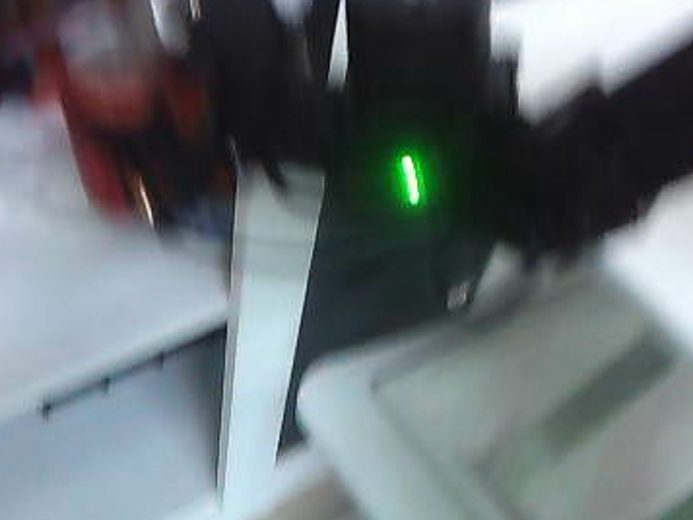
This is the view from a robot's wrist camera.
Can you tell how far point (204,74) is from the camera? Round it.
Point (204,74) lies at roughly 43cm from the camera.
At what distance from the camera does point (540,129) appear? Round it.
The image puts point (540,129) at a depth of 38cm.
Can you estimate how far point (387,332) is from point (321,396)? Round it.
The estimated distance from point (387,332) to point (321,396) is 14cm.
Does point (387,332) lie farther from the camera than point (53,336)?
yep
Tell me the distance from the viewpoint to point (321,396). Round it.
The distance from the camera to point (321,396) is 83cm.
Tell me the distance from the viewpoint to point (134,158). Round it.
The range from the camera to point (134,158) is 44cm.
